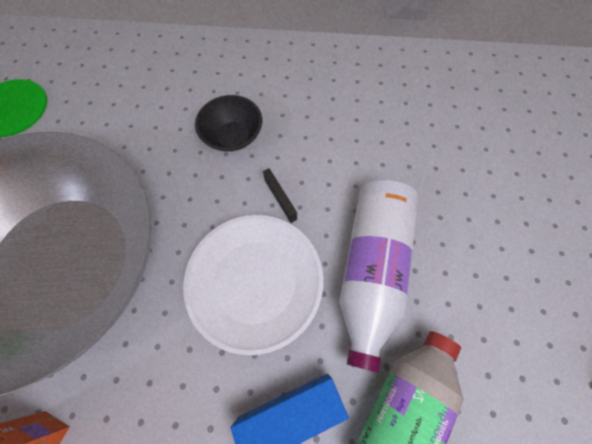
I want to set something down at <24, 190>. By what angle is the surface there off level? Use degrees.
40 degrees
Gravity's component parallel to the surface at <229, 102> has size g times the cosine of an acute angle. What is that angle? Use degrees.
28 degrees
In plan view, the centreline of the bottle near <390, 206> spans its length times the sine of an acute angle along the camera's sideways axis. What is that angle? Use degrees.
14 degrees
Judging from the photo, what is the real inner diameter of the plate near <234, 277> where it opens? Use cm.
14 centimeters
